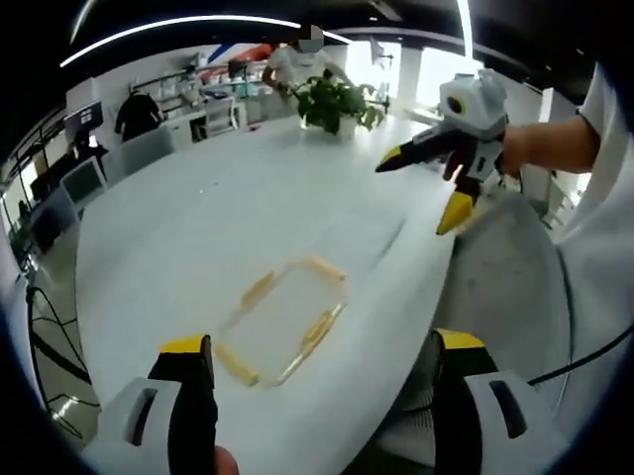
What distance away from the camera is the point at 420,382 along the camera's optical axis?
0.638 ft

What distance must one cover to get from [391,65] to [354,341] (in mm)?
2494

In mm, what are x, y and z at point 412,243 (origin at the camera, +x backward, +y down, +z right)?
(-376, 11, 171)

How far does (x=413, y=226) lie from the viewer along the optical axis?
16.51 inches

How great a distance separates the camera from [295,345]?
232mm

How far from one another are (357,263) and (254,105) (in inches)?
118.48

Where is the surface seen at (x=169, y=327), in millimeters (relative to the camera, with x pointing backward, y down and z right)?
(-224, 129, -221)

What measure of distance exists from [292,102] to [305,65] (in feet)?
1.276

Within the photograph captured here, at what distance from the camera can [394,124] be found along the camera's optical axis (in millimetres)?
1345

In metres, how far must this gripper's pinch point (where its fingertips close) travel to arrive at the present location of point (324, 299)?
0.165

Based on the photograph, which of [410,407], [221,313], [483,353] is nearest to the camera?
[483,353]

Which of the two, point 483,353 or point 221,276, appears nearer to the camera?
point 483,353

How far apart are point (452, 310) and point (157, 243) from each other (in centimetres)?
57.0

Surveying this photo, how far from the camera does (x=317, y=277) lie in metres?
0.313

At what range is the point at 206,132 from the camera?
229.0cm

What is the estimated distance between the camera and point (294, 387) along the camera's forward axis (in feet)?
0.631

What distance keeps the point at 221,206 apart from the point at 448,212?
0.447 metres

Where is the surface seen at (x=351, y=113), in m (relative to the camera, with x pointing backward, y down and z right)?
(-0.748, -0.510, 0.115)

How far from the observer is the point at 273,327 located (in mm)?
249

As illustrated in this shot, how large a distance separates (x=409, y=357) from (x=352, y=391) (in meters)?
0.085

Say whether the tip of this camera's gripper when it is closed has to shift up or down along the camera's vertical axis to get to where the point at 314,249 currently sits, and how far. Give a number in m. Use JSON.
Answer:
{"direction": "up", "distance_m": 0.030}

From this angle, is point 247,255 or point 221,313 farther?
point 247,255

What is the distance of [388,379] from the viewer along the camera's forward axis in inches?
7.88

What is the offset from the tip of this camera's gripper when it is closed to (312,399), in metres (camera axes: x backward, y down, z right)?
(-0.058, 0.128, -0.009)

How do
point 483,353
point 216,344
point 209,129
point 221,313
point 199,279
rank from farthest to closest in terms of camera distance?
point 209,129
point 199,279
point 221,313
point 216,344
point 483,353

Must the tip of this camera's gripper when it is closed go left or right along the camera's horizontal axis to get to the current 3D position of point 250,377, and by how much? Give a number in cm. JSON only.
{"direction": "left", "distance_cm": 8.2}

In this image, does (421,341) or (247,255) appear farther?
(247,255)
